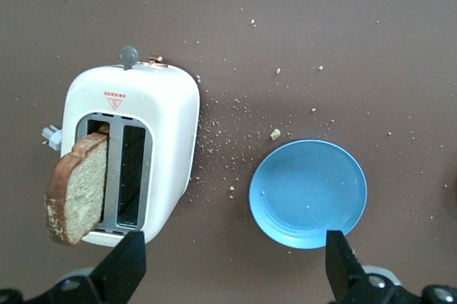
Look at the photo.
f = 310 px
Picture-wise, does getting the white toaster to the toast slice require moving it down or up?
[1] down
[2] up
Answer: 1
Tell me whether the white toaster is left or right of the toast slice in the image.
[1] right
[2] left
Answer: 1
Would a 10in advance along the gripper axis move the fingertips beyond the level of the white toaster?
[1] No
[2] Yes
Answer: 2
